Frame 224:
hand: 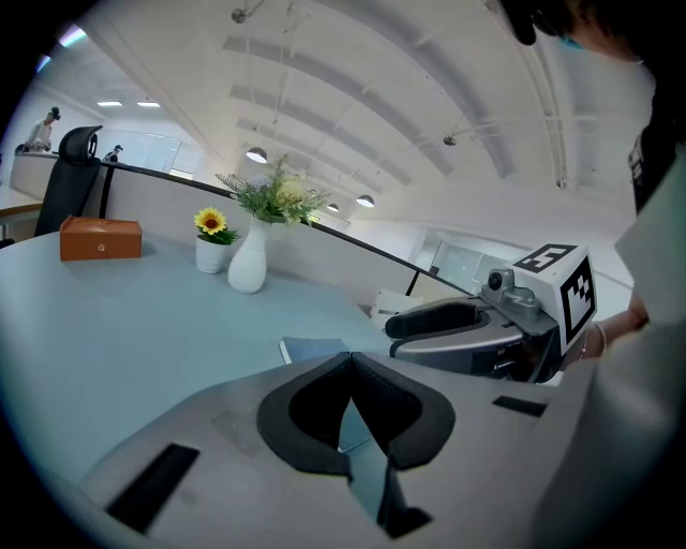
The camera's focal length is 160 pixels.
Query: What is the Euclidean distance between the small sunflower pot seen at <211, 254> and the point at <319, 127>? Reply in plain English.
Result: I get 4.59m.
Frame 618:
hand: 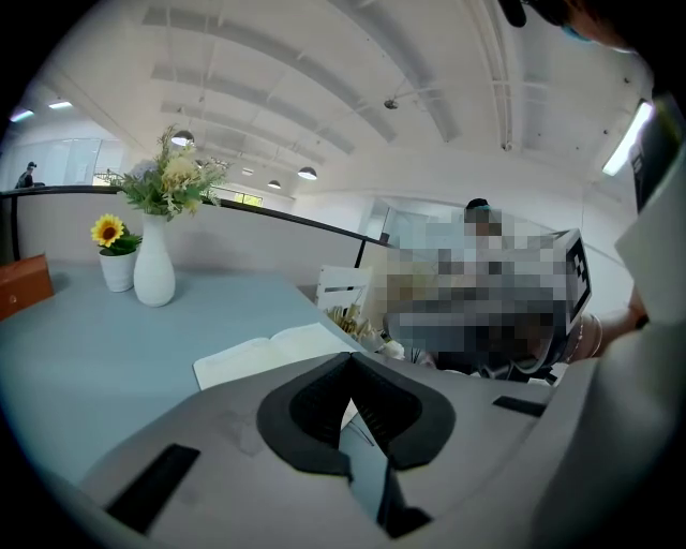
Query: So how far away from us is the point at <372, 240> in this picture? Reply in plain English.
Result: About 1.15m.
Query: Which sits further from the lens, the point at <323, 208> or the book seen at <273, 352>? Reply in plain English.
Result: Farther: the point at <323, 208>
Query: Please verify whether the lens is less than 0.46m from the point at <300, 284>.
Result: no
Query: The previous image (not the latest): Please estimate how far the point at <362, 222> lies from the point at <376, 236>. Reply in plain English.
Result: Roughly 0.89m.
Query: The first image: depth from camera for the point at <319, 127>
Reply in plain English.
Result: The depth is 3.18m.
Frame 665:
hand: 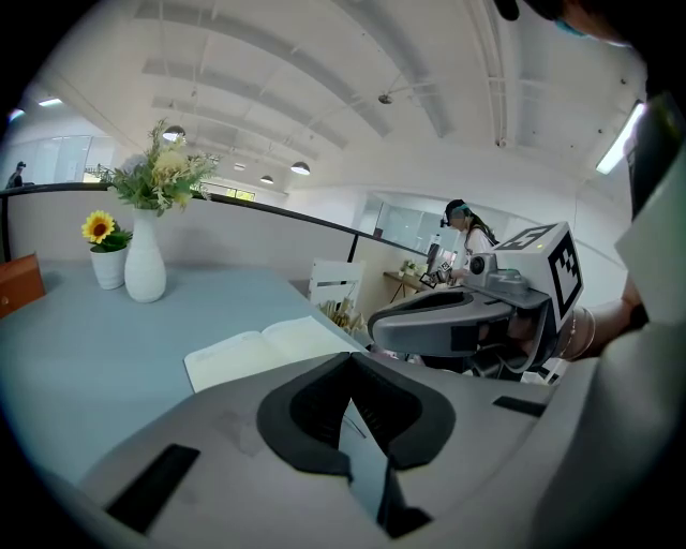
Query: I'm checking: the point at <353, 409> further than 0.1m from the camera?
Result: yes
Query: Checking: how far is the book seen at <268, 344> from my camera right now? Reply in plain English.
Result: It's about 0.27m away.
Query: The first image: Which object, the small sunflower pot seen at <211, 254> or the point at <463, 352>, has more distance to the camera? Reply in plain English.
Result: The small sunflower pot seen at <211, 254> lies farther out.
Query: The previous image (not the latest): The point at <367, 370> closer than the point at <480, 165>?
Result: yes
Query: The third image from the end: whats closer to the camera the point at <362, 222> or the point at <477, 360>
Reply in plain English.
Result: That would be the point at <477, 360>.
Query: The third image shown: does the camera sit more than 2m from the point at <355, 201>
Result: yes
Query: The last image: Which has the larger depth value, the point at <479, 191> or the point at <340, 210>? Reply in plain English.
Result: the point at <340, 210>
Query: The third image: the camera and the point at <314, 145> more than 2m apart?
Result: yes
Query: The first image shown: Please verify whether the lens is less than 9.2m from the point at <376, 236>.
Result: yes
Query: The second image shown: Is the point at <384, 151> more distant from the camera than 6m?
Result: no
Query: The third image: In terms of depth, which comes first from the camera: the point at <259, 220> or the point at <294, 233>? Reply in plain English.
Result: The point at <259, 220>, it seems.
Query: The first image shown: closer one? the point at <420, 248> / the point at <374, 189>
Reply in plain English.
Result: I'd say the point at <420, 248>.
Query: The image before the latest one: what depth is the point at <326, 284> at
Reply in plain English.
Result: Its depth is about 0.73m.
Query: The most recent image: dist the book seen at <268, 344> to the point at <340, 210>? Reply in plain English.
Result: Roughly 4.67m.
